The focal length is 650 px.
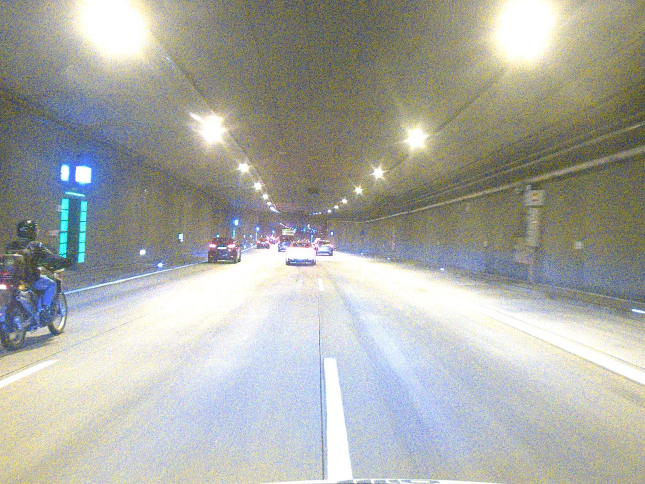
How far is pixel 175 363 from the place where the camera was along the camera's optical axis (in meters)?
8.10

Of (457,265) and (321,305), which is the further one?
(457,265)

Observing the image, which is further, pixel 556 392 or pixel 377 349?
pixel 377 349

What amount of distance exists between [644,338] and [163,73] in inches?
451

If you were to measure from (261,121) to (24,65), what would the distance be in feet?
24.4

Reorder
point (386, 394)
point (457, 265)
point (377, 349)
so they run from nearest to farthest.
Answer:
point (386, 394), point (377, 349), point (457, 265)

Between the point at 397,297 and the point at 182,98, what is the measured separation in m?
7.81

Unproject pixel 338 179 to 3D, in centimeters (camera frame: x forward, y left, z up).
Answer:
(3965, -97, 362)

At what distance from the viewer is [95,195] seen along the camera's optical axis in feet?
83.0

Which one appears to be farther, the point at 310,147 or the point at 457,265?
the point at 457,265

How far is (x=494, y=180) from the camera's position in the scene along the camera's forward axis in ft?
89.8

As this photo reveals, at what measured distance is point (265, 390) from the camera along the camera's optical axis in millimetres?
6707

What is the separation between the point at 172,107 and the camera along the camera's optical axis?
63.6ft

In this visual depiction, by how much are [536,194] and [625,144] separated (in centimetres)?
592

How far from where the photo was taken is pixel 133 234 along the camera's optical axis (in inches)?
1219

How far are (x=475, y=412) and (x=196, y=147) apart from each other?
23.8 meters

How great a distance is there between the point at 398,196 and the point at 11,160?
3410cm

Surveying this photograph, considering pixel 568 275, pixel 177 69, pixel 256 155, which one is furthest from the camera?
pixel 256 155

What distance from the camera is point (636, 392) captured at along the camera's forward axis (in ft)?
21.5

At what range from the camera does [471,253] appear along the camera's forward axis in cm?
3147

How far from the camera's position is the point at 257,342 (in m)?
9.80

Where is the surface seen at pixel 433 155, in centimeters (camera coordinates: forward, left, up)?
(2706, -463, 344)

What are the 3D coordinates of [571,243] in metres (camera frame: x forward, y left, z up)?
(19.36, -7.54, -0.03)
